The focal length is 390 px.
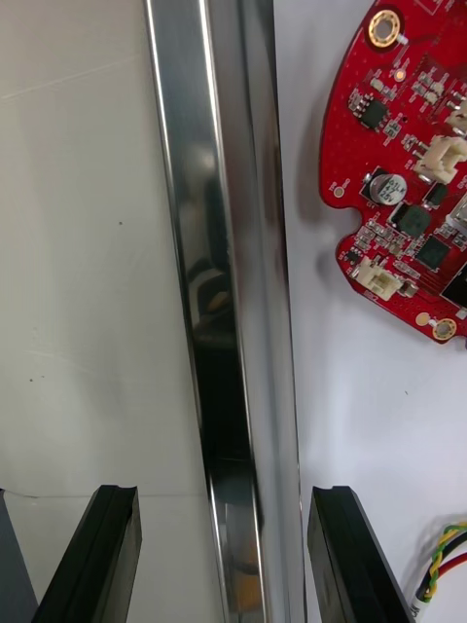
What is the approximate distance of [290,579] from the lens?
11.5cm

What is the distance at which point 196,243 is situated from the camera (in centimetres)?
7.4

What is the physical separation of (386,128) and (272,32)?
0.04 meters

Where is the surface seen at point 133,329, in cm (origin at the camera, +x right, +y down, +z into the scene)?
(-2.7, 0.5, 11.4)

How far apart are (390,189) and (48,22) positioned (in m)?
0.09

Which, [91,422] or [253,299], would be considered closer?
[253,299]

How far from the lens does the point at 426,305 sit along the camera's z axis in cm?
9.4

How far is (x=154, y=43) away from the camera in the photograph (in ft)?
0.21

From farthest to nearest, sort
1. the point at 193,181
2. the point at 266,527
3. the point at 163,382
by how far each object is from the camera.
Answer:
the point at 163,382
the point at 266,527
the point at 193,181

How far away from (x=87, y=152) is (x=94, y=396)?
73 millimetres

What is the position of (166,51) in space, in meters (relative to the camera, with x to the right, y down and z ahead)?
(-0.010, -0.045, 0.065)

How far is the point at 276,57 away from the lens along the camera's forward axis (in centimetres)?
8.8

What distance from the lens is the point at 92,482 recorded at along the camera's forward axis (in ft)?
0.44

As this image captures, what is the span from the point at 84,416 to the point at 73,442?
0.01 metres

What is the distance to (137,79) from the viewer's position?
9.4cm

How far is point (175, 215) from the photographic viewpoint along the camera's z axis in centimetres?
7.3

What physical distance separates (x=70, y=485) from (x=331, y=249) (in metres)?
0.12

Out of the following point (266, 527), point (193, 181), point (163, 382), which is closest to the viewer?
point (193, 181)

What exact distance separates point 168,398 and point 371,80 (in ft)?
0.32

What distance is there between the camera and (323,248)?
10.0cm

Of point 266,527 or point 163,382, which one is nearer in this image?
point 266,527

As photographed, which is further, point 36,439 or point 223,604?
point 36,439

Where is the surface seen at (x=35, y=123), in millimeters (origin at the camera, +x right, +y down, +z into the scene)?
(-50, -50, 100)
